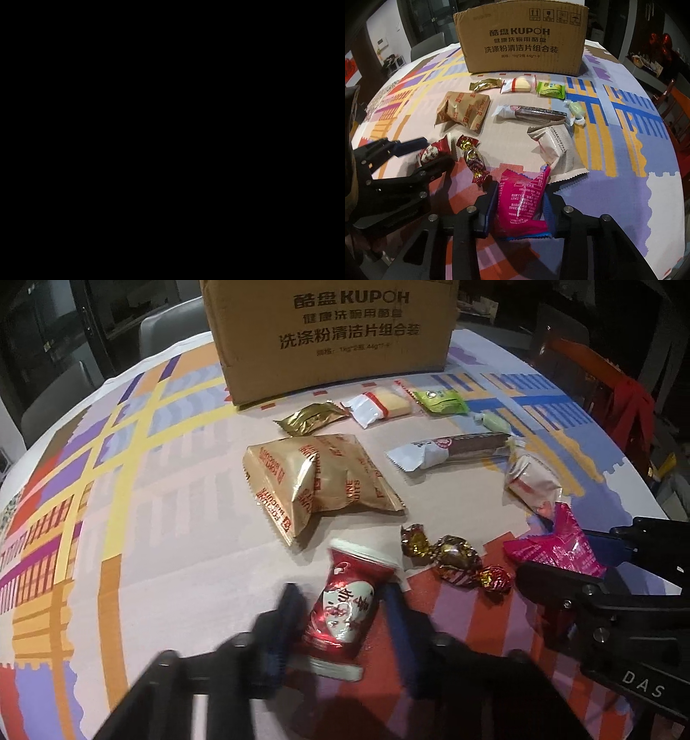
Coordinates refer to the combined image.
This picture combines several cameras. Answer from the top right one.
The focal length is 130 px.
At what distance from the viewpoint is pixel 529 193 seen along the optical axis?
0.302ft

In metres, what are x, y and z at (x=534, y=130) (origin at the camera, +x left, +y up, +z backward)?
(-0.015, 0.018, -0.130)

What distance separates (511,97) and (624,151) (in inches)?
7.17

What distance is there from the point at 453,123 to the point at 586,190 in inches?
7.70

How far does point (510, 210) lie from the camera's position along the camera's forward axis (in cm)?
8.8

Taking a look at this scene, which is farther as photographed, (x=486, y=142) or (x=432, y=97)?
(x=432, y=97)

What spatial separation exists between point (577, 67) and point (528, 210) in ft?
0.81

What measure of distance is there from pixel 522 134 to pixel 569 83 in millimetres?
141

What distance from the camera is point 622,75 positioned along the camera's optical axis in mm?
239

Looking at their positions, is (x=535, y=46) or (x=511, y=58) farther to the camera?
(x=511, y=58)

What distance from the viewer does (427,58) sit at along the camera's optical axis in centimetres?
46.3

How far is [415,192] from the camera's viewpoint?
0.269ft

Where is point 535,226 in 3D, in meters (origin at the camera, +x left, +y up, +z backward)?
(-0.012, -0.058, -0.086)

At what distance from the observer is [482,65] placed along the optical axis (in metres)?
0.23

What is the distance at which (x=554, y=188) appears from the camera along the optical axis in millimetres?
125

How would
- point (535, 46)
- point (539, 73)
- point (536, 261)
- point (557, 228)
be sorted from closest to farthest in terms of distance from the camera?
point (557, 228) < point (536, 261) < point (535, 46) < point (539, 73)

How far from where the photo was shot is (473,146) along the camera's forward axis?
0.449ft
